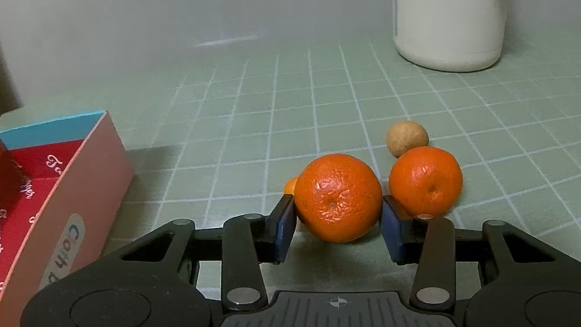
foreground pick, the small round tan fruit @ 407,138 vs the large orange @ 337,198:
large orange
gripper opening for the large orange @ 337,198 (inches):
1.6
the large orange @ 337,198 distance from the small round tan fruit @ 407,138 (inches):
3.4
